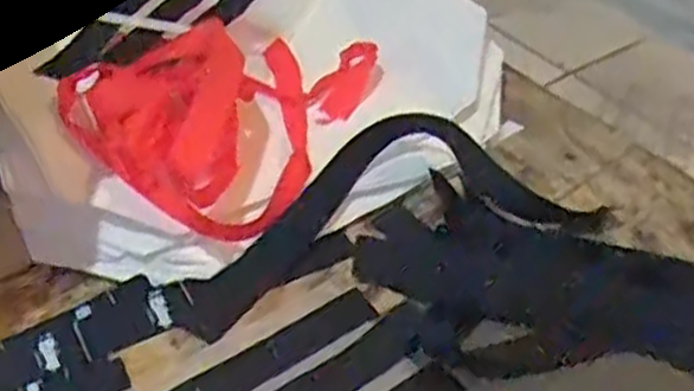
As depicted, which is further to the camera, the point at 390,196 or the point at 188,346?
the point at 390,196

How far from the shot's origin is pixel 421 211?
53.9 centimetres

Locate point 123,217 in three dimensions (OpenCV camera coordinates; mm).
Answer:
(-130, 13, 506)

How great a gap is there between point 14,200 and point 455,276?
270 mm

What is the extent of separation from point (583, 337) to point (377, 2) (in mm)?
328

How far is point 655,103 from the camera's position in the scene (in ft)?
4.992

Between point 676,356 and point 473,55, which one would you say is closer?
point 676,356

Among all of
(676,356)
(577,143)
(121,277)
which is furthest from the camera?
(577,143)

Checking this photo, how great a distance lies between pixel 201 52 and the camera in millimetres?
542

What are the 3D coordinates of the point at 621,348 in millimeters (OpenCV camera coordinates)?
(146, 82, 463)

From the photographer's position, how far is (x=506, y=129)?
595 millimetres

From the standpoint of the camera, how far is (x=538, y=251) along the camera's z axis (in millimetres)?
509

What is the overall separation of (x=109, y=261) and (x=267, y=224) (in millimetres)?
94

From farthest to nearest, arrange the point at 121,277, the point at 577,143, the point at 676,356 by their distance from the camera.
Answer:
the point at 577,143, the point at 121,277, the point at 676,356

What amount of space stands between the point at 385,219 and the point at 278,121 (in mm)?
108

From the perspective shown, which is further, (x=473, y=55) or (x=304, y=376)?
(x=473, y=55)

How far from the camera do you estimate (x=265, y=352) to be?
0.474 m

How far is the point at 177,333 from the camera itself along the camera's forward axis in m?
0.480

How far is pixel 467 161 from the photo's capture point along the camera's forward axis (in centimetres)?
54.4

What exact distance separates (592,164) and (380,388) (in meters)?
0.218

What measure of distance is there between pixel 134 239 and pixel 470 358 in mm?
204

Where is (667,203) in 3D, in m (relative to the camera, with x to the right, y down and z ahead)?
(0.200, 0.005, 0.541)

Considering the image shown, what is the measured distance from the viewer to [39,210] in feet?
1.679
